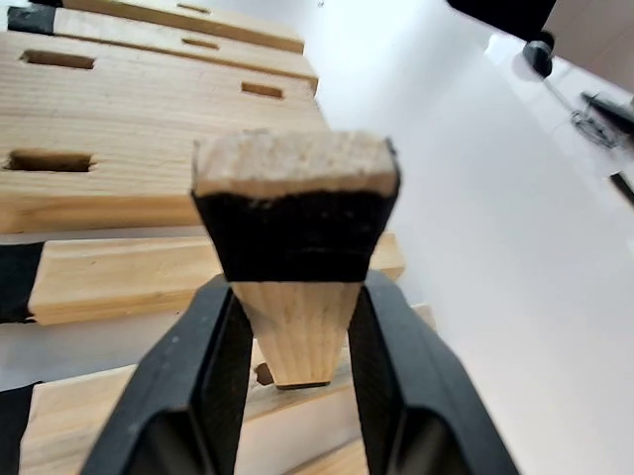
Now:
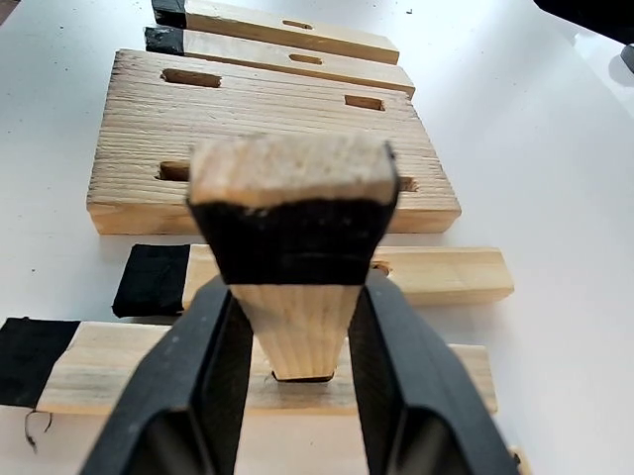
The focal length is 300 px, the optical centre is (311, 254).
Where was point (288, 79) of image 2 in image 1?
[178, 64]
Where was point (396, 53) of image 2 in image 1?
[302, 43]
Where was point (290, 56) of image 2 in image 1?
[183, 41]
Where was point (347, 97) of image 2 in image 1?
[244, 84]
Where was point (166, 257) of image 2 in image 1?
[13, 257]
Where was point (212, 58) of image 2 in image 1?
[87, 40]
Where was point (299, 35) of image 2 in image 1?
[195, 20]
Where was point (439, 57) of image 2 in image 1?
[349, 51]
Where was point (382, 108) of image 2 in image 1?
[282, 97]
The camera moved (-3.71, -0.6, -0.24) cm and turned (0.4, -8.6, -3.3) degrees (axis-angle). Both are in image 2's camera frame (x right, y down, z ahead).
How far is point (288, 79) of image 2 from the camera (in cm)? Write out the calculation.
Match in image 1: (178, 64)
Lens distortion: small
Corrected for the turn = (178, 64) rotated by (-0.4, 8.6, 3.3) degrees = (240, 71)
Parallax in x = 240 - 288 = -48 px
Pixels from centre = 240 - 311 = -71 px
Depth = (focal length * move right - pixels from centre * move ahead) / parallax = (300 * (-3.71) - (-71) * (-0.24)) / (-48) = (-1113 - 17.04) / (-48) = -1130.04 / (-48) = 23.5 cm
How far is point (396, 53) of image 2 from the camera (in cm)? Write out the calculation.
Match in image 1: (302, 43)
Lens distortion: small
Corrected for the turn = (302, 43) rotated by (-0.4, 8.6, 3.3) degrees = (359, 45)
Parallax in x = 359 - 396 = -37 px
Pixels from centre = 359 - 311 = 48 px
Depth = (focal length * move right - pixels from centre * move ahead) / parallax = (300 * (-3.71) - 48 * (-0.24)) / (-37) = (-1113 - (-11.52)) / (-37) = -1101.48 / (-37) = 29.8 cm
